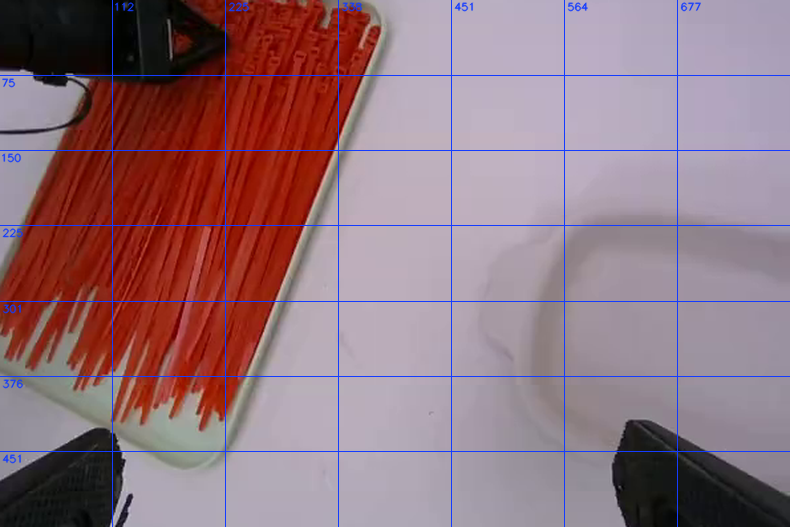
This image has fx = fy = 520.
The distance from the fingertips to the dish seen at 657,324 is 11 inches.
